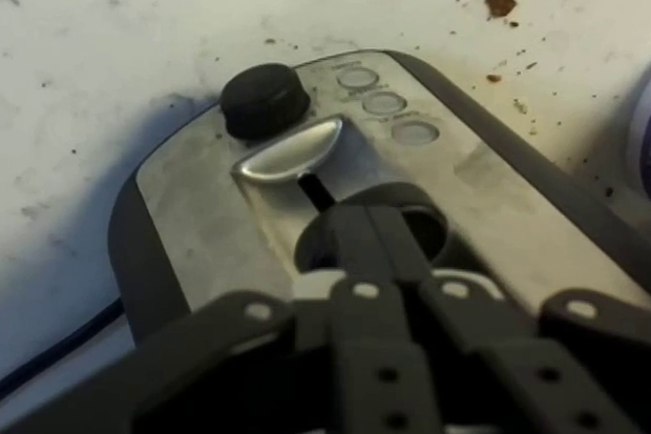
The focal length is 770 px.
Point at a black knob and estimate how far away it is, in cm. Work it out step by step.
Position in the image: (263, 99)
Edges: (225, 120), (300, 82)
Size in the image = sqrt((300 - 225)^2 + (120 - 82)^2) = 84 px
Real size ≈ 2.7 cm
Depth = focal length * real size / size in the image = 770 * 2.7 / 84 = 24.8 cm
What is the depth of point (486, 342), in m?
0.113
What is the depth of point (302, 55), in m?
0.293
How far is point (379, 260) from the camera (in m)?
0.147
